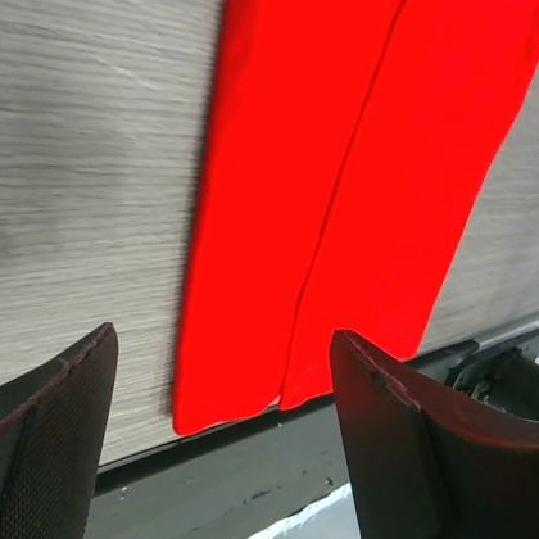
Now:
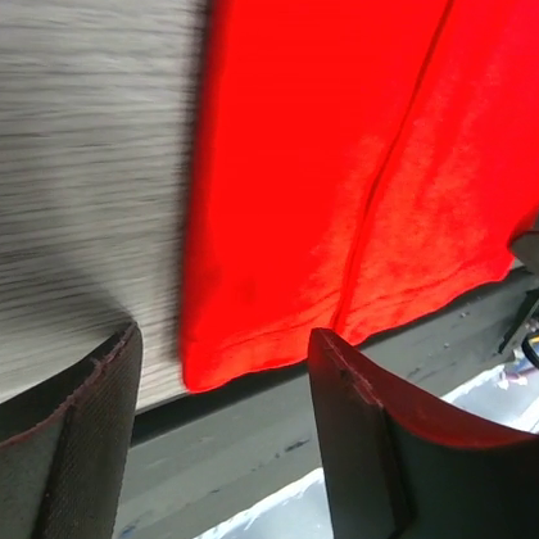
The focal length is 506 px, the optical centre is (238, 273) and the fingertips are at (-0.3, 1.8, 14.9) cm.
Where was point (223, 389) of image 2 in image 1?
[206, 436]
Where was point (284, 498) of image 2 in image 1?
out of view
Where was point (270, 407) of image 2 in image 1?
[238, 456]
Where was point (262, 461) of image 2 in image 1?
[233, 506]
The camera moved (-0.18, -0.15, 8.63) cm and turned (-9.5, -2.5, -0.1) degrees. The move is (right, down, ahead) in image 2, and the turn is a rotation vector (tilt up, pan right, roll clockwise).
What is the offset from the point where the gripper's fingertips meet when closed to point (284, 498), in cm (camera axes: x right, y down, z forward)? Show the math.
In image 1: out of view, so can't triangulate
Depth ≈ 31.9 cm
Right of the camera = (x − centre x) × depth / focal length = (284 − 238) × 31.9 / 506 = 2.9 cm
Down from the camera = (y − centre y) × depth / focal length = (498 − 273) × 31.9 / 506 = 14.2 cm
From the fingertips = (right, down, depth) − fingertips = (2.9, 14.2, 31.9) − (-0.3, 1.8, 14.9) = (3.2, 12.4, 17.0) cm
If I closed now, would that point be between the fingertips? no
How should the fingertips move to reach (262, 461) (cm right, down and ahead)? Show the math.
In image 1: (233, 506)
Lens distortion: small
Without the rotation = (233, 506) rotated by (9.5, 2.5, 0.1) degrees = (254, 411)
Parallax in y = 411 − 461 = -50 px
Pixels from centre = 411 − 273 = 138 px
Depth = (focal length × move down − pixels from centre × move ahead) / parallax = (506 × (-0.15) − 138 × 8.63) / (-50) = (-75.9 − 1190.94) / (-50) = -1266.84 / (-50) = 25.3 cm
Right of the camera = (x − centre x) × depth / focal length = (262 − 238) × 25.3 / 506 = 1.2 cm
Down from the camera = (y − centre y) × depth / focal length = (461 − 273) × 25.3 / 506 = 9.4 cm
From the fingertips = (right, down, depth) − fingertips = (1.2, 9.4, 25.3) − (-0.3, 1.8, 14.9) = (1.5, 7.6, 10.4) cm
If I closed now, would that point be between the fingertips? no
